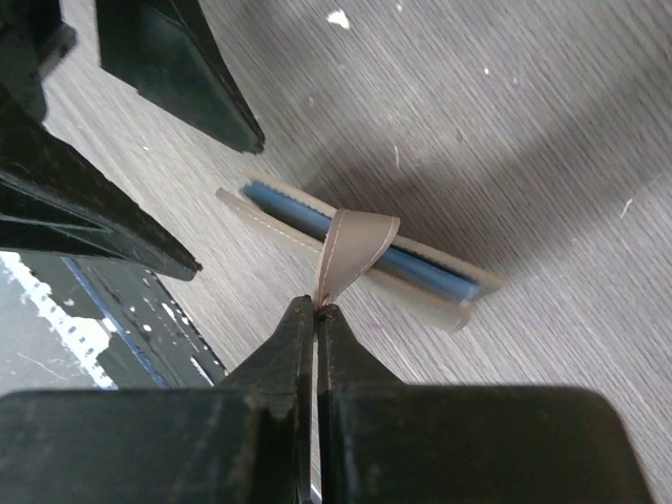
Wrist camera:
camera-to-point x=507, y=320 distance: 21.4 centimeters
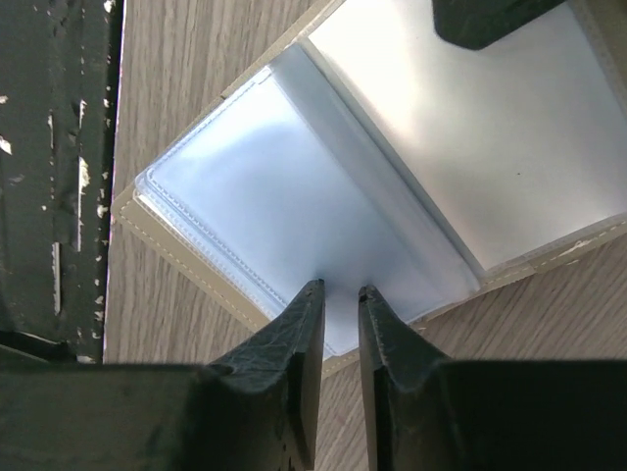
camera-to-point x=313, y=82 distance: 12.0 centimeters
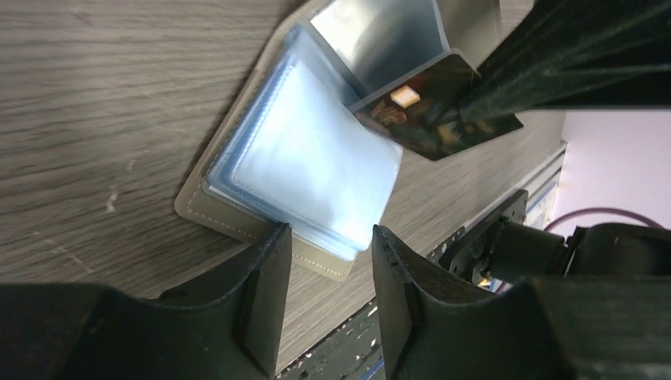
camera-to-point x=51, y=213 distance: 9.2 centimeters
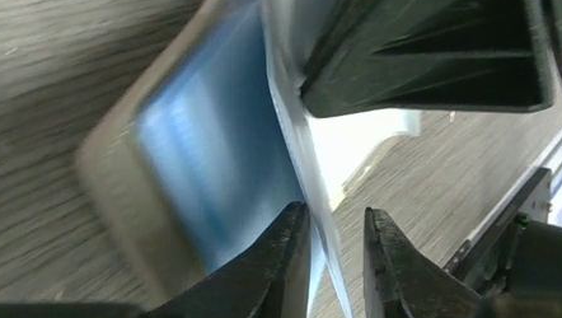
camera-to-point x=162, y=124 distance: 14.5 centimeters
